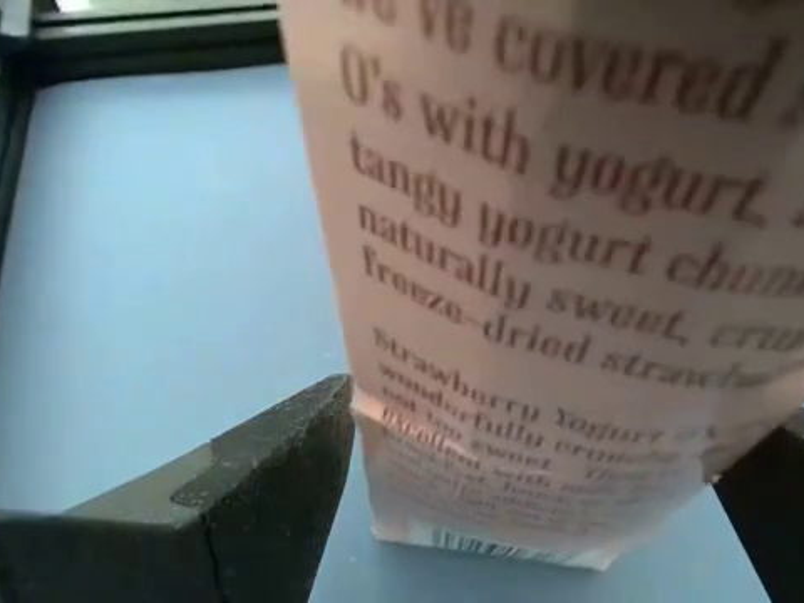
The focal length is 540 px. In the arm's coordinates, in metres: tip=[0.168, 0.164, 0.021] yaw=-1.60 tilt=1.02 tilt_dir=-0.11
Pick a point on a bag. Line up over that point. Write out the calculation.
Bag: pixel (600, 252)
Where the gripper would land: (490, 467)
Gap right in the picture: about -0.007 m (measured in the arm's xy plane; from this camera angle, the point appears right of the landing spot)
Gap up in the picture: about -0.020 m (measured in the arm's xy plane; from this camera angle, the point appears above the landing spot)
Picture right, in the arm's axes = (cos(yaw), sin(yaw)) = (cos(-1.60), sin(-1.60)) = (-0.029, -1.000)
Picture up, in the arm's axes = (-sin(yaw), cos(yaw)) = (1.000, -0.029)
Move = gap right * picture right + gap up * picture up = -0.007 * (-0.029, -1.000) + (-0.020) * (1.000, -0.029) = (-0.020, 0.008) m
Goal = tip + move = (0.168, 0.164) + (-0.020, 0.008) = (0.148, 0.172) m
Length of the move = sqrt((-0.020)^2 + 0.008^2) = 0.022 m
Lined up to begin with (within 0.02 m)? 0.022 >= 0.02, so no
